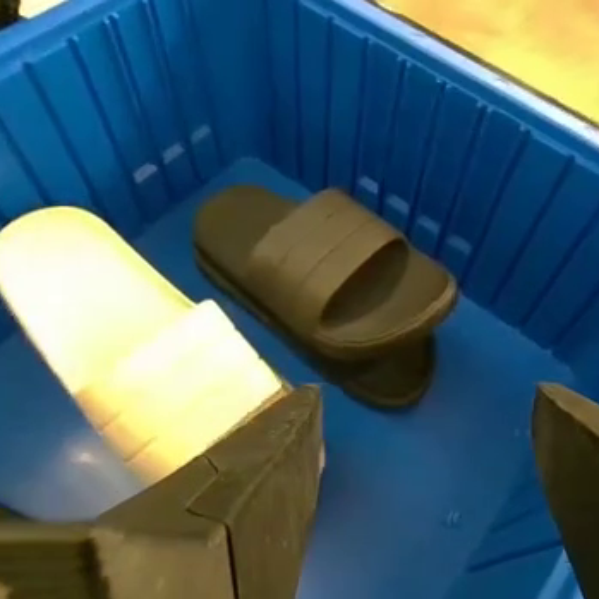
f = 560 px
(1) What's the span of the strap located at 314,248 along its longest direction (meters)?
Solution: 0.090 meters.
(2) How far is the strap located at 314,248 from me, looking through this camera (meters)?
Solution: 0.355 meters.
